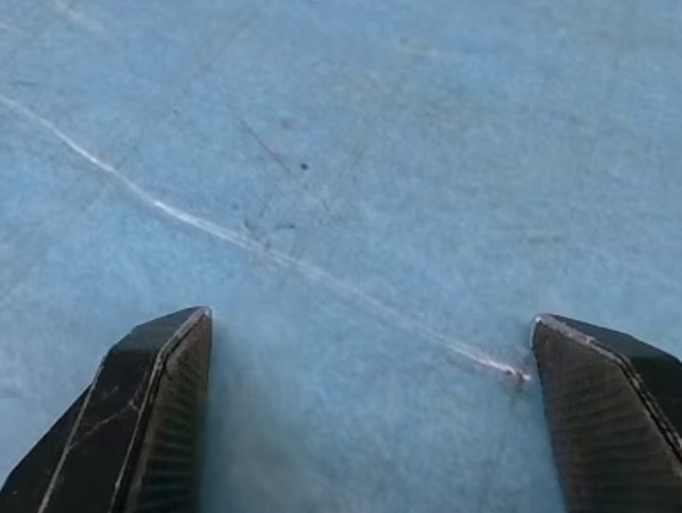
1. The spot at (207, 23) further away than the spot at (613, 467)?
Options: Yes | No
Yes
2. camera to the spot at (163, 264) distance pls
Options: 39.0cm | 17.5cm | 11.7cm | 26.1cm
11.7cm
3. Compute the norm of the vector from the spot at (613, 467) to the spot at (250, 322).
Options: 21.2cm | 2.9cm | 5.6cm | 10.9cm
5.6cm
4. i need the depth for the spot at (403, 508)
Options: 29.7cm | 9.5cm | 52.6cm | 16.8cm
9.5cm
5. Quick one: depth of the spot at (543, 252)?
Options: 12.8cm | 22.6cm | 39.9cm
12.8cm
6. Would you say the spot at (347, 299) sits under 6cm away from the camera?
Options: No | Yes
No
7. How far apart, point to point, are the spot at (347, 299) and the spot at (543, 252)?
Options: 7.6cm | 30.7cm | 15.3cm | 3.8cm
3.8cm
